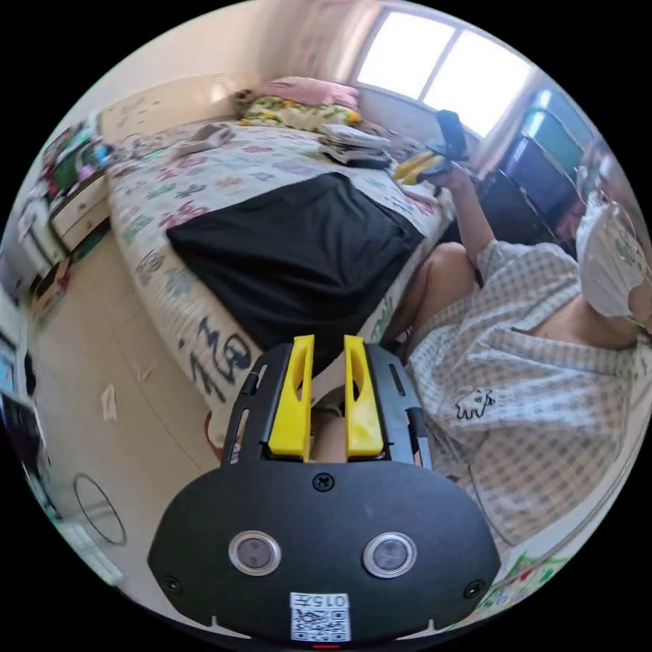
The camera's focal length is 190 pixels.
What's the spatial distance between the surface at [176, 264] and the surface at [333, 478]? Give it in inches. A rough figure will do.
about 14 in
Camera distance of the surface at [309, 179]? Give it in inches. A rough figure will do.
about 18 in
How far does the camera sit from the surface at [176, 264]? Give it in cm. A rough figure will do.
about 24 cm
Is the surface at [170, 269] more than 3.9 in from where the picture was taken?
yes
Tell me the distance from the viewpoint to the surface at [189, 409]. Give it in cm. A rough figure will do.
about 54 cm
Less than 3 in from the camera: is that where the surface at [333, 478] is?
yes
